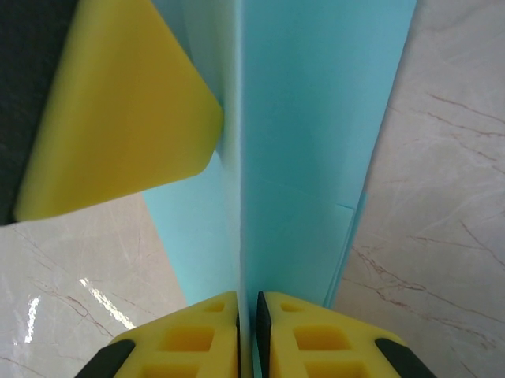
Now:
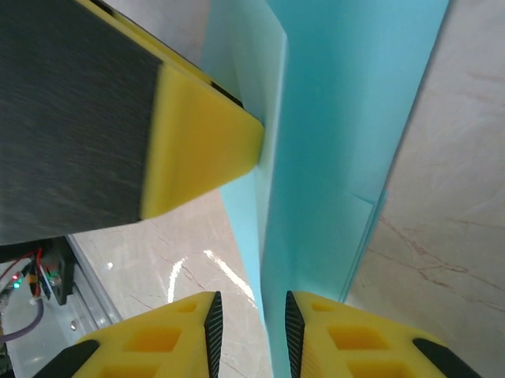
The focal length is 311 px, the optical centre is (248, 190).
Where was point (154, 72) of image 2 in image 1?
moved
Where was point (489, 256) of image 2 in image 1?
[445, 272]
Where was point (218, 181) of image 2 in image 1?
[166, 181]
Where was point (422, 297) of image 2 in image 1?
[379, 319]
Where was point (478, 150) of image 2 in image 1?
[437, 168]
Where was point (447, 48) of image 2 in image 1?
[410, 68]
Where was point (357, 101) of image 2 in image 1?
[319, 110]
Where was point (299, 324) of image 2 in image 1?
on the gripper
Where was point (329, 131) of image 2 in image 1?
[285, 139]
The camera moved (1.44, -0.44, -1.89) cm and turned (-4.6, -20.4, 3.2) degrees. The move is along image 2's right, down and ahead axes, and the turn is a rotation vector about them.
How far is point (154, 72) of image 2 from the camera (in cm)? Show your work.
Match in image 1: it moved, so can't triangulate
Depth ~ 6.1 cm
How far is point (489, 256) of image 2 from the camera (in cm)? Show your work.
Match in image 1: (445, 272)
Lens distortion: small
Without the rotation = (445, 272) rotated by (4.6, 20.4, -3.2) degrees = (655, 253)
Disparity in x = 655 - 489 = 166 px
Pixels from centre = 655 - 248 = 407 px
Depth = (focal length * move right - pixels from centre * move ahead) / disparity = (311 * 1.44 - 407 * (-1.89)) / 166 = (447.84 - (-769.23)) / 166 = 1217.07 / 166 = 7.3 cm
